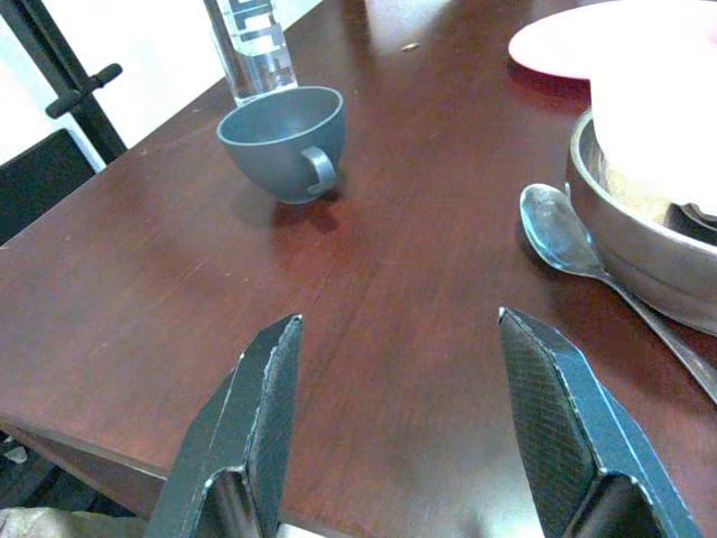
<question>Next, the distance between pixel column 551, row 39 and pixel column 48, row 519. Answer in cm. No need to be exact.</question>
<answer>78</answer>
<question>Next, the distance between pixel column 177, row 152 and pixel column 411, row 404. Answer in cm. No need to be exact.</question>
<answer>40</answer>
<question>Next, the distance between pixel column 391, row 291 and pixel column 485, row 118. Answer in cm. No need to be exact.</question>
<answer>22</answer>
